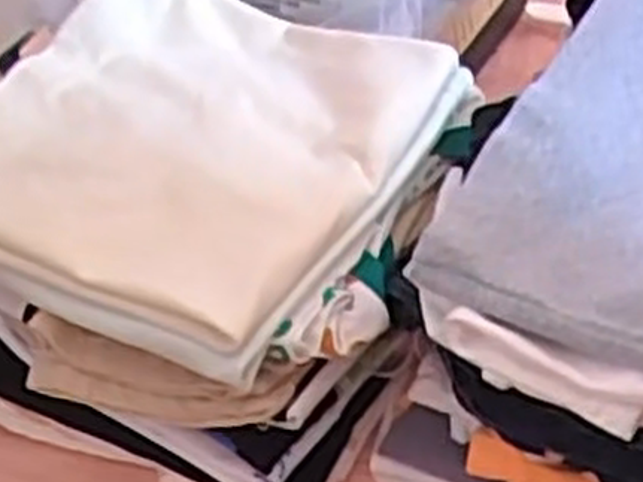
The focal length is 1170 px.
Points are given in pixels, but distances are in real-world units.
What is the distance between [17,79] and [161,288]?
15.9 cm

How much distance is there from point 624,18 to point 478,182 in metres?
0.14

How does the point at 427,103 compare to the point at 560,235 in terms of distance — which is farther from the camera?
the point at 427,103

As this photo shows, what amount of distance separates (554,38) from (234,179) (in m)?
0.38

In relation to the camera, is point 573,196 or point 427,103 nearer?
point 573,196

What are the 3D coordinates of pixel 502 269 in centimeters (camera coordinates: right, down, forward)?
(7.1, 1.1, 46.4)

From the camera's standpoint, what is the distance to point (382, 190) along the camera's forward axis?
0.52 metres

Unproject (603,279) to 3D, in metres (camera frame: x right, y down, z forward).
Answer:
(0.110, 0.015, 0.464)

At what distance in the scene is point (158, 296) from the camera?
0.46m

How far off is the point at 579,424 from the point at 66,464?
9.80 inches

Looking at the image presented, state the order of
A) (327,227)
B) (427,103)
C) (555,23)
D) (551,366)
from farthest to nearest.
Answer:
(555,23), (427,103), (327,227), (551,366)

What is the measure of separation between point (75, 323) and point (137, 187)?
0.208 ft

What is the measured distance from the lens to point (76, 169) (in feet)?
1.65

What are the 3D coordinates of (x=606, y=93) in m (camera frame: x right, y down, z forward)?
(0.129, -0.067, 0.542)

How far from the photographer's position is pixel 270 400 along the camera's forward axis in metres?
0.48

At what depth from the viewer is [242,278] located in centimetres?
45.3

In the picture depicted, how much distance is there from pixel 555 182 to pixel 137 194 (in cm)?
17.6

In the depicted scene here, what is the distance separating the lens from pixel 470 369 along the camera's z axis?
1.528ft

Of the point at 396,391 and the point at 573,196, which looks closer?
the point at 573,196

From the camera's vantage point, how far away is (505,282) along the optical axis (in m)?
0.46

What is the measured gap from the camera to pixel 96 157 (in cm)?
50.4

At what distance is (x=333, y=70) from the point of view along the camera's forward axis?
561mm

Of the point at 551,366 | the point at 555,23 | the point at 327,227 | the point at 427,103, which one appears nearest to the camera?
the point at 551,366
